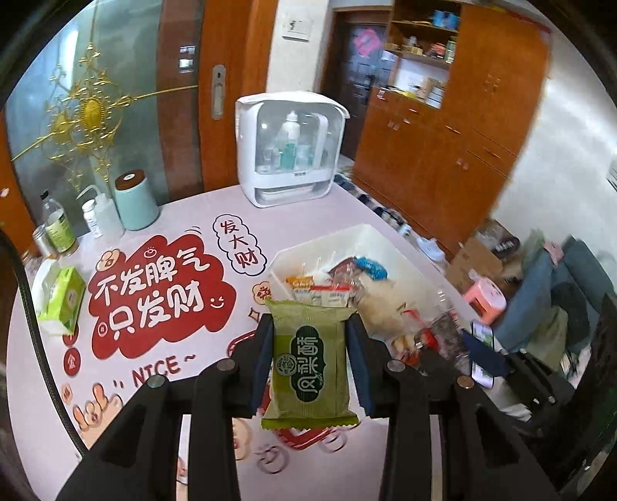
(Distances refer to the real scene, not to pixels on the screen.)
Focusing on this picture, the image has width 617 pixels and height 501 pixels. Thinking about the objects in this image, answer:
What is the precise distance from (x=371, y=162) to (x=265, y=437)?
2.278 m

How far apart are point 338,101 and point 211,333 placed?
129.02 inches

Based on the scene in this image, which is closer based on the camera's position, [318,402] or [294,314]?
[318,402]

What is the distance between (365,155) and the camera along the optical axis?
2.108 meters

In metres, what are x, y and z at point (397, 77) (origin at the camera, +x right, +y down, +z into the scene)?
(0.893, -1.804, 1.682)

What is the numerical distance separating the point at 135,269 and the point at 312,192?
51.6cm

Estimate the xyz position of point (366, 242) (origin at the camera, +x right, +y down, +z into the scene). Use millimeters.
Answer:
(132, -40, 509)

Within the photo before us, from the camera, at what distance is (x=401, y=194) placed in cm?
194.2

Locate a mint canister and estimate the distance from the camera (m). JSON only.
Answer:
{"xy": [135, 200], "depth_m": 0.453}

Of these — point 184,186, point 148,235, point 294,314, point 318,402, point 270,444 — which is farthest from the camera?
point 184,186

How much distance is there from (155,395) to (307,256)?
15.64 inches

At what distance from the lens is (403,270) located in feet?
1.454

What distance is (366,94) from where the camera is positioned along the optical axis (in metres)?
2.260

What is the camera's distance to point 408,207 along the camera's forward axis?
6.308 feet

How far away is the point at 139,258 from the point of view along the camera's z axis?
44.8 cm

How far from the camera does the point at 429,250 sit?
1747 millimetres

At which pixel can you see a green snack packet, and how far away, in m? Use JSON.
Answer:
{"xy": [309, 366], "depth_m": 0.105}

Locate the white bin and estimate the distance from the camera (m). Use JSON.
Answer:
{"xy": [370, 235], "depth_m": 0.492}

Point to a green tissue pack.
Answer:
[64,301]

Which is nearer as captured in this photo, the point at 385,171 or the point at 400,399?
the point at 400,399

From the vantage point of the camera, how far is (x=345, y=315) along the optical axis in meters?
0.117
